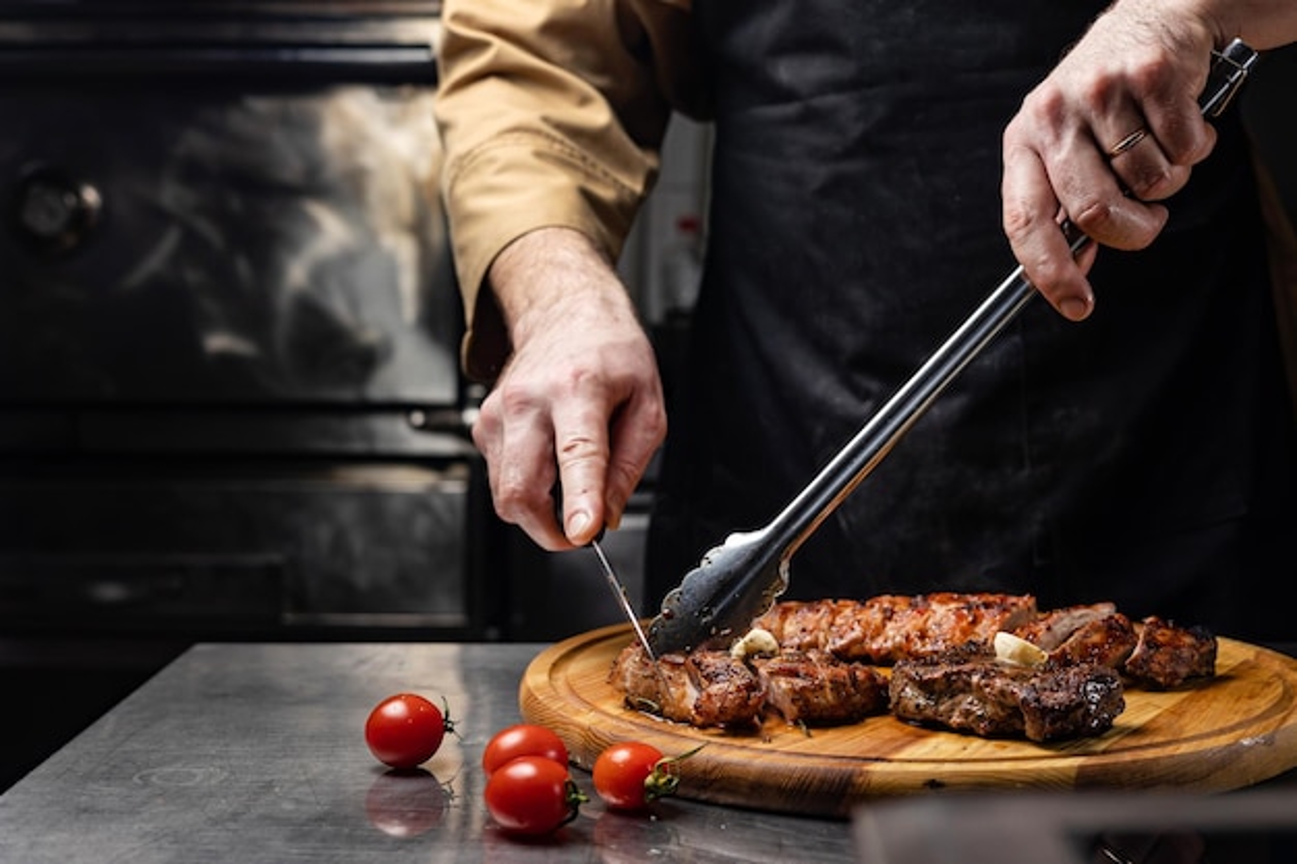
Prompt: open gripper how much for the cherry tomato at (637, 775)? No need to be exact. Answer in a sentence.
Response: The real-world width of the cherry tomato at (637, 775) is close to 0.03 m.

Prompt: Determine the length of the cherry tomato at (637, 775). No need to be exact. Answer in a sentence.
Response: Tip to tip, the cherry tomato at (637, 775) measures about 0.05 m.

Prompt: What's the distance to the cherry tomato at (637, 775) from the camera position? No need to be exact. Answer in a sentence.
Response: The cherry tomato at (637, 775) sits 1.11 m from the camera.

